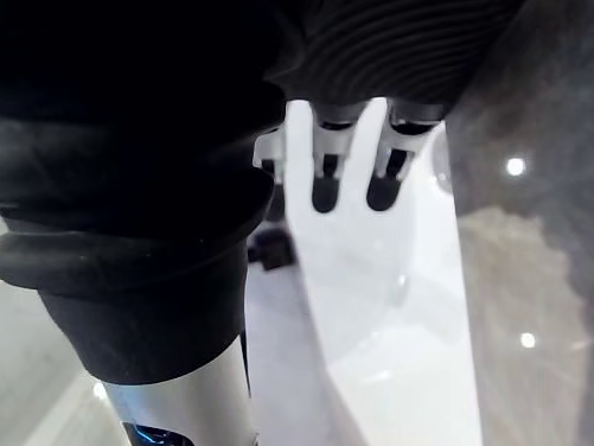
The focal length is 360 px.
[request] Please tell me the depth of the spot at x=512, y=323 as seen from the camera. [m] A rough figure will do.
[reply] About 0.10 m.
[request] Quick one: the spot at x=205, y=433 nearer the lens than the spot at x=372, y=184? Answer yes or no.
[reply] Yes.
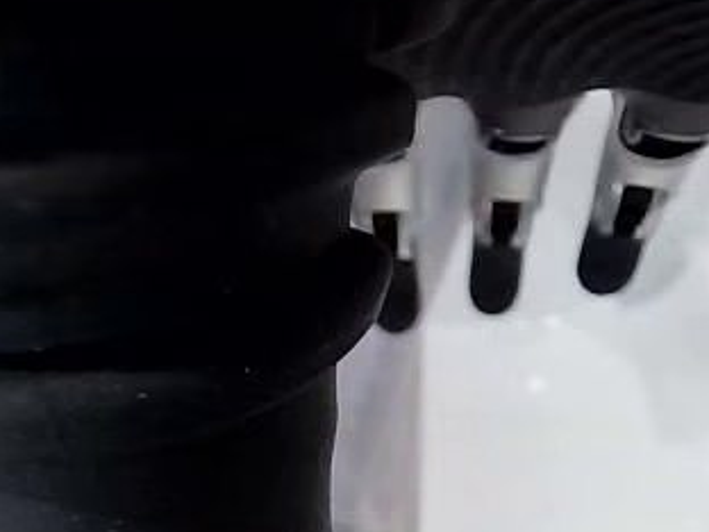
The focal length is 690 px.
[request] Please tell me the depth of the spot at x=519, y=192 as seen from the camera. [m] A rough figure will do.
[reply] About 0.14 m.
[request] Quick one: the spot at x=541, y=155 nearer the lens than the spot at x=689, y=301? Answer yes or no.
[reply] Yes.
